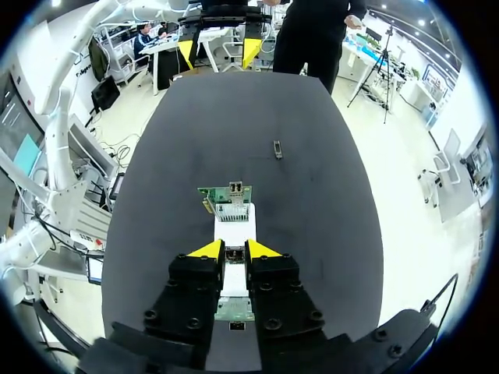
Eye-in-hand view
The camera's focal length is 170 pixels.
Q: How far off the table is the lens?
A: 319 millimeters
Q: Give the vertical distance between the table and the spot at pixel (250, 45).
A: 265 millimeters
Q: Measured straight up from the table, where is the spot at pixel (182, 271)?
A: 235 millimeters
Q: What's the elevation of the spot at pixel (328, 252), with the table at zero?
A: 0 millimeters
